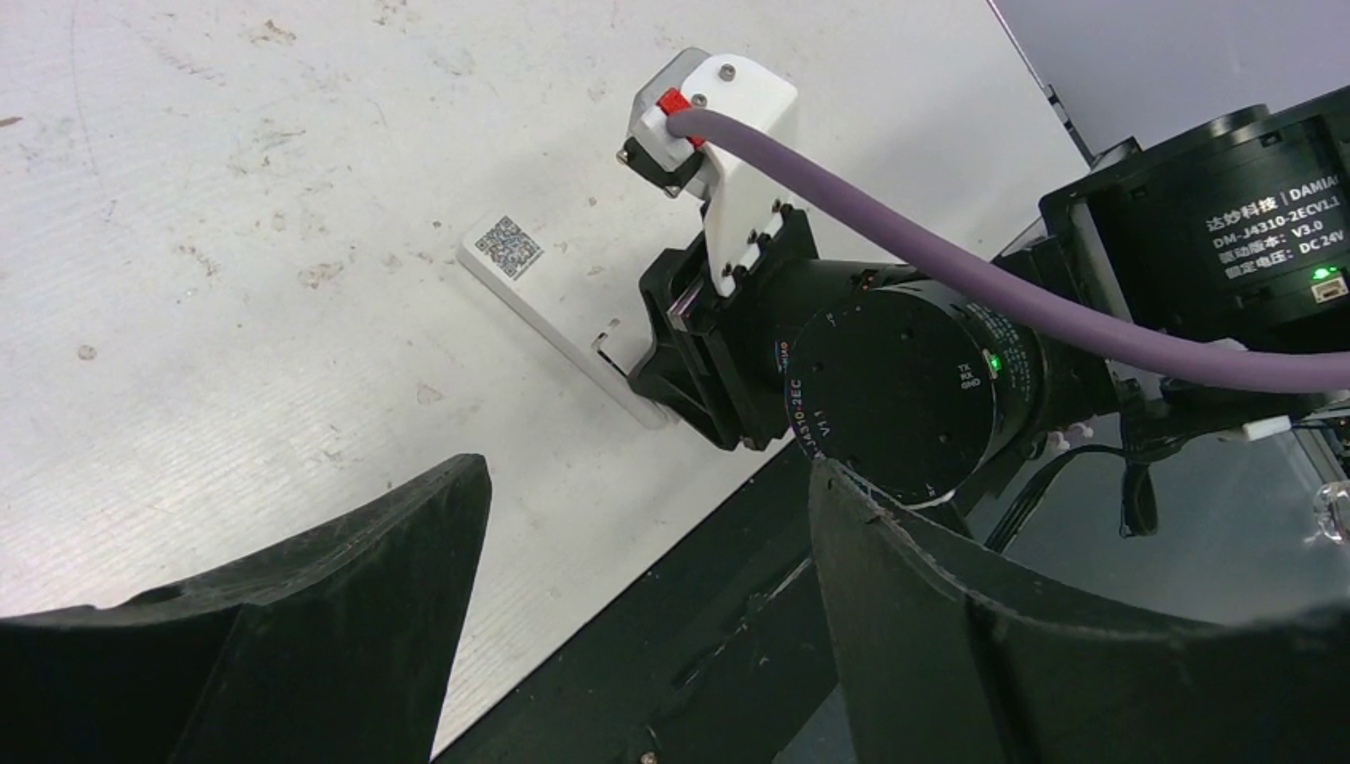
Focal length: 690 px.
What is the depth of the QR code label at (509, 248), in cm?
37.2
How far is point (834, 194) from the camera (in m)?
0.148
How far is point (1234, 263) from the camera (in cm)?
17.3
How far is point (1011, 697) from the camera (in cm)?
6.0
